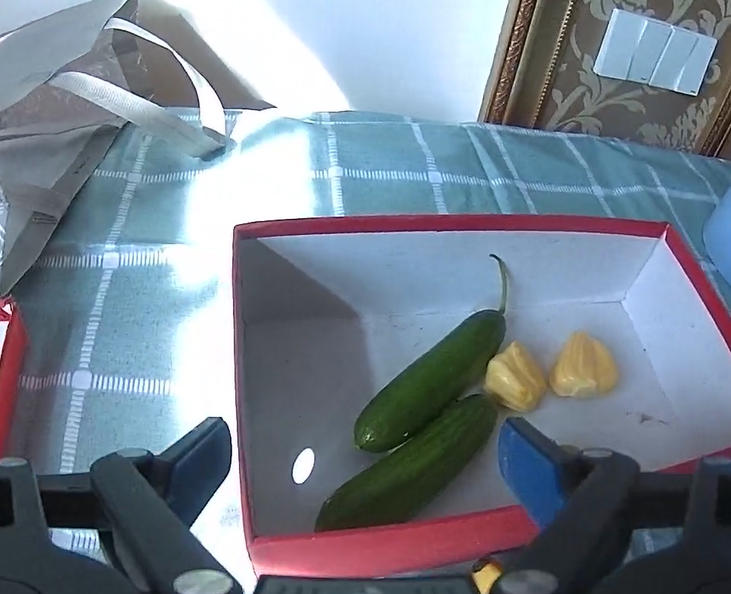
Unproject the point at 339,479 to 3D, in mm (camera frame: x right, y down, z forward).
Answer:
(-15, 106, 309)

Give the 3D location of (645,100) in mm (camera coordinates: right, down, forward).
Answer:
(374, -260, 639)

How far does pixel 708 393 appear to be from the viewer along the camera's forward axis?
32.8 cm

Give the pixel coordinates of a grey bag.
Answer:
(11,153)

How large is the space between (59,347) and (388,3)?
525 mm

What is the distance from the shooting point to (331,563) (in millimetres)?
220

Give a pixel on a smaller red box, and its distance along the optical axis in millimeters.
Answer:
(5, 383), 287 millimeters

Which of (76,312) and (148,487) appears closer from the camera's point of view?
(148,487)

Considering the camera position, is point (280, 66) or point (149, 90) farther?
point (280, 66)

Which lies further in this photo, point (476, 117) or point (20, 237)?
point (476, 117)

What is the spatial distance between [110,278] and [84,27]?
27.5cm

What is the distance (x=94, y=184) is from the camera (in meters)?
0.434

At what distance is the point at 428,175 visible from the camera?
19.64 inches

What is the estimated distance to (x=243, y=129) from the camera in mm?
512

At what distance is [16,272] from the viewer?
0.341m

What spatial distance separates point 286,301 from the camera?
35.5 centimetres

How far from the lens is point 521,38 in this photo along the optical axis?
0.547m

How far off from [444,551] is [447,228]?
188 mm

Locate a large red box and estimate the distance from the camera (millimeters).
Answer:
(384, 539), 209 millimeters

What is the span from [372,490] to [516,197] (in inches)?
12.79
